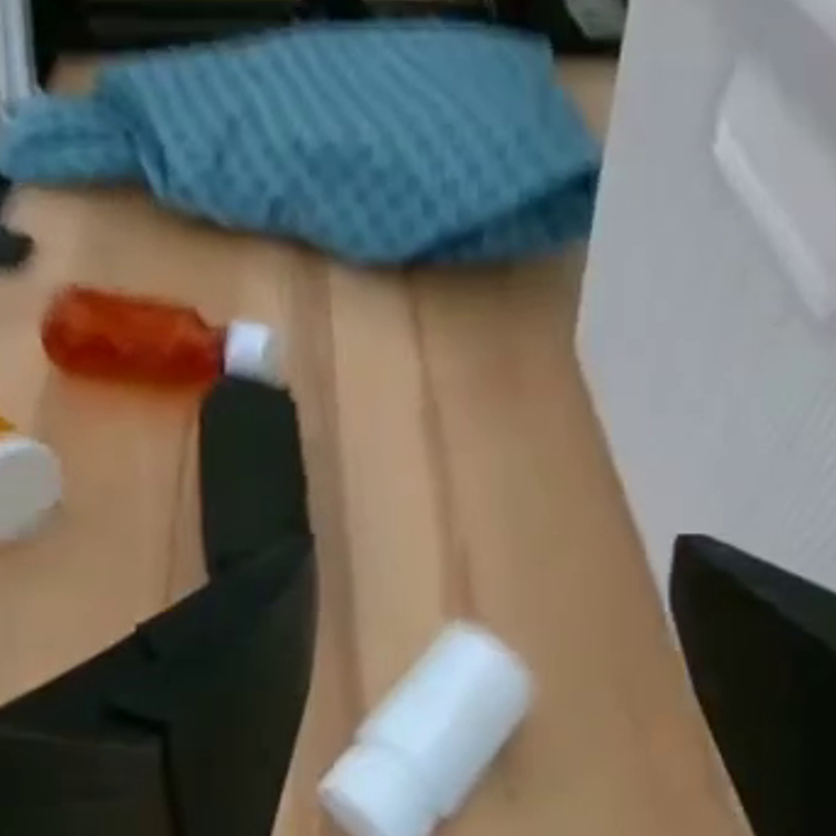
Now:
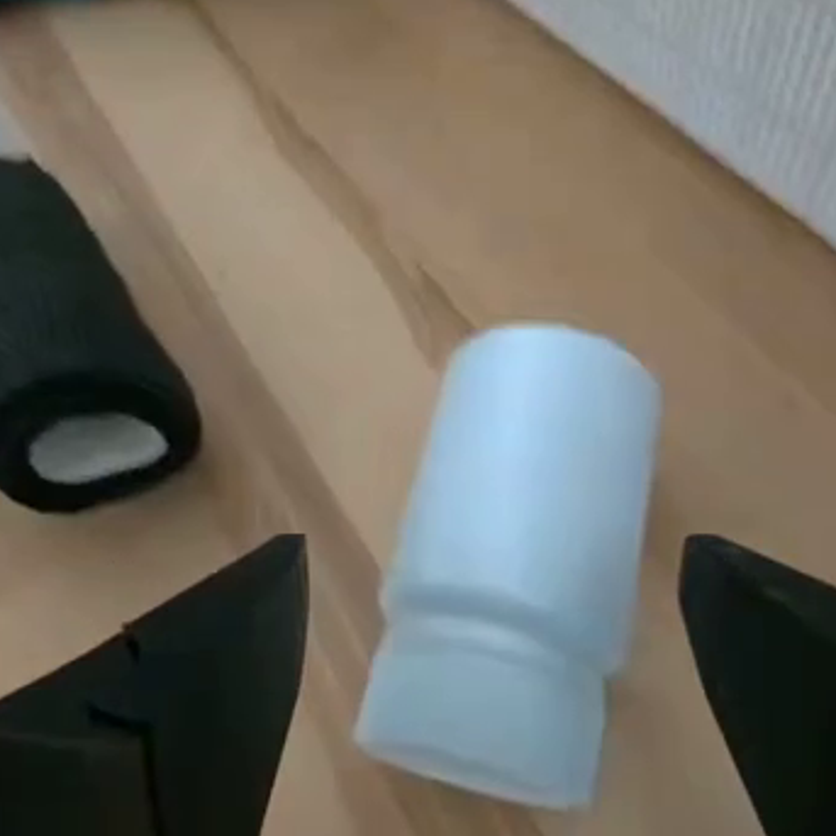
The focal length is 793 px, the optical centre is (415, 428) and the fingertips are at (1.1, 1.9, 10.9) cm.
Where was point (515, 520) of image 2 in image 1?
[434, 727]
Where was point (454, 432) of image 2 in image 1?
[427, 671]
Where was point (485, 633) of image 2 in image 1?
[397, 771]
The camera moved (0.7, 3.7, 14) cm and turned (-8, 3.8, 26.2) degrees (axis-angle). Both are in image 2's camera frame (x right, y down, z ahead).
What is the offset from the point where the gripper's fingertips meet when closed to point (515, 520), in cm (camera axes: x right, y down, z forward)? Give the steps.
Same point in image 1: (434, 727)
Lens distortion: small
Corrected for the turn = (434, 727) rotated by (8, -3.8, -26.2) degrees = (484, 583)
Parallax in y = 583 - 520 = 63 px
Pixels from centre = 583 - 428 = 155 px
Depth = (focal length * move down - pixels from centre * move ahead) / parallax = (793 * 3.7 - 155 * 14) / 63 = (2934.1 - 2170) / 63 = 764.1 / 63 = 12.1 cm
Right of the camera = (x - centre x) * depth / focal length = (515 - 415) * 12.1 / 793 = 1.5 cm
Down from the camera = (y - centre y) * depth / focal length = (520 - 428) * 12.1 / 793 = 1.4 cm
From the fingertips = (right, down, depth) - fingertips = (1.5, 1.4, 12.1) - (1.1, 1.9, 10.9) = (0.4, -0.5, 1.2) cm
Would closing now pinch that exact spot? maybe
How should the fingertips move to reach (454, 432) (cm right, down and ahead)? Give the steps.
Same point in image 1: (427, 671)
Lens distortion: small
Corrected for the turn = (427, 671) rotated by (8, -3.8, -26.2) degrees = (455, 540)
Parallax in y = 540 - 432 = 108 px
Pixels from centre = 540 - 428 = 112 px
Depth = (focal length * move down - pixels from centre * move ahead) / parallax = (793 * 3.7 - 112 * 14) / 108 = (2934.1 - 1568) / 108 = 1366.1 / 108 = 12.6 cm
Right of the camera = (x - centre x) * depth / focal length = (454 - 415) * 12.6 / 793 = 0.6 cm
Down from the camera = (y - centre y) * depth / focal length = (432 - 428) * 12.6 / 793 = 0.1 cm
From the fingertips = (right, down, depth) - fingertips = (0.6, 0.1, 12.6) - (1.1, 1.9, 10.9) = (-0.5, -1.8, 1.7) cm
Would closing now pinch that exact spot? no
